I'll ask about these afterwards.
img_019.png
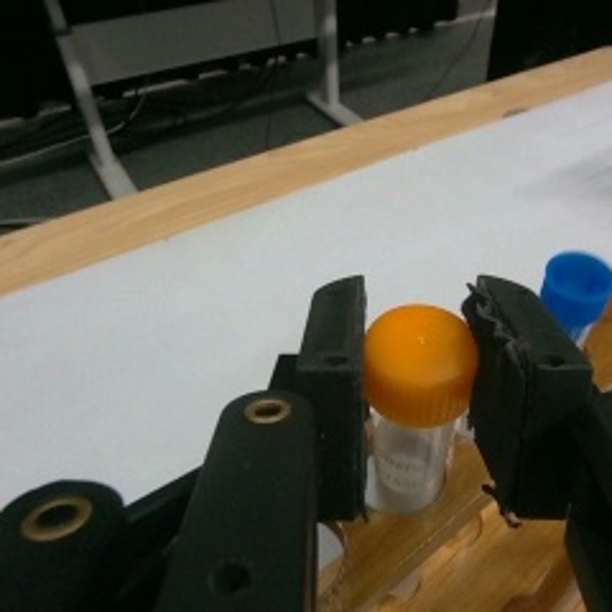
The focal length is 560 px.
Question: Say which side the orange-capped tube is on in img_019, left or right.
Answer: right

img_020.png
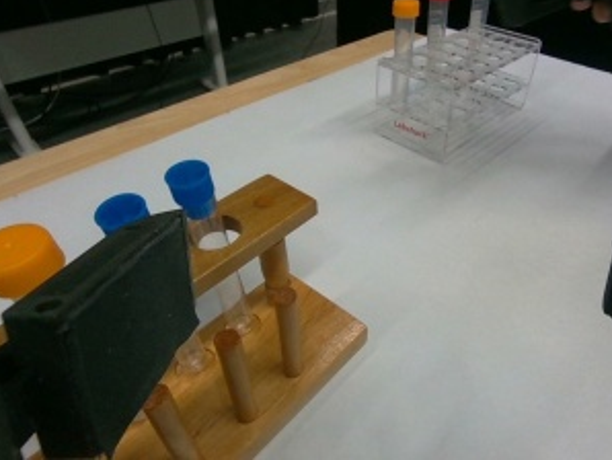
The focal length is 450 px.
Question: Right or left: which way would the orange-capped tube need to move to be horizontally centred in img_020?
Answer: right

